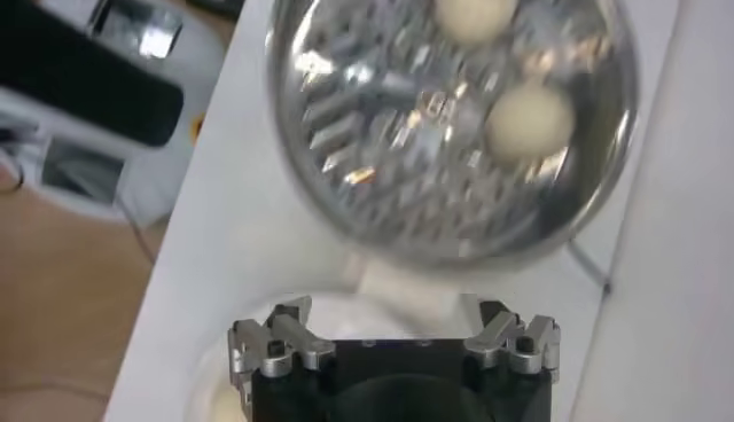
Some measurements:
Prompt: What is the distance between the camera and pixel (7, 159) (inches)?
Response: It's roughly 34.5 inches from the lens.

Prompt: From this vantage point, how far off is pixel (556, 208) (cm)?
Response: Estimated at 33.1 centimeters.

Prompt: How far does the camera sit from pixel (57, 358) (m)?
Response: Roughly 1.121 meters.

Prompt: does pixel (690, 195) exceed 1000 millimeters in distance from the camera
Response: no

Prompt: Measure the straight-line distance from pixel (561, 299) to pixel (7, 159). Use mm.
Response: The distance is about 1197 millimeters.

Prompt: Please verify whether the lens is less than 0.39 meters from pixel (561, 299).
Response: no

